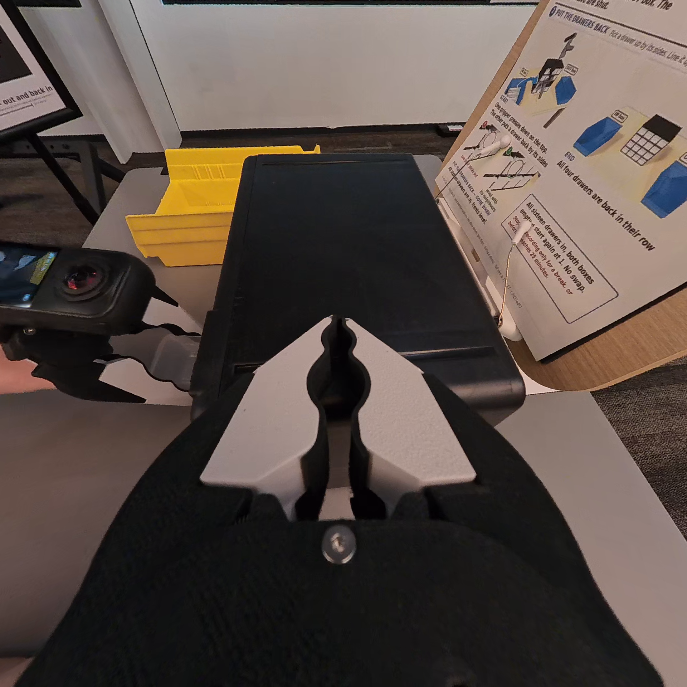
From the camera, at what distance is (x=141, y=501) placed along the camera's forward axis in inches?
2.37

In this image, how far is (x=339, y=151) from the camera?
7.765 feet

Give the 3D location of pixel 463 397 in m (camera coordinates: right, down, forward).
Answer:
(0.058, 0.026, 0.140)

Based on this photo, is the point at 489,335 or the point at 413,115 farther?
the point at 413,115

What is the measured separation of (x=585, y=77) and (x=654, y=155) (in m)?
0.10

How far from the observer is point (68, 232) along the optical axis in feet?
5.58

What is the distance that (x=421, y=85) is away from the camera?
237.5 centimetres

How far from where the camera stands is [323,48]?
2.13 meters

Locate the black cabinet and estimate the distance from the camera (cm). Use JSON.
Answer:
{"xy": [349, 260], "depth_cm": 18.9}

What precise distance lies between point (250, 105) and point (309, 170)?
2839 mm

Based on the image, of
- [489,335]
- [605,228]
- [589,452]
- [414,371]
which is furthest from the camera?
[589,452]

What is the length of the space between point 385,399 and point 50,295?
0.17 m

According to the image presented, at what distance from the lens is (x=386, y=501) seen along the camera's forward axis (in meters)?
0.07

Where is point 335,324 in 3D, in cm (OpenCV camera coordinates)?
(-0.4, -0.8, 13.0)

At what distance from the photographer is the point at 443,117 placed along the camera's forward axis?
2.58 m

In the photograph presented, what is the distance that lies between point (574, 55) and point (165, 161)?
2.81 m

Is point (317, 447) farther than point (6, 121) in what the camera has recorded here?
No

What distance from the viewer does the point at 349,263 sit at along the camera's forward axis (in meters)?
0.19
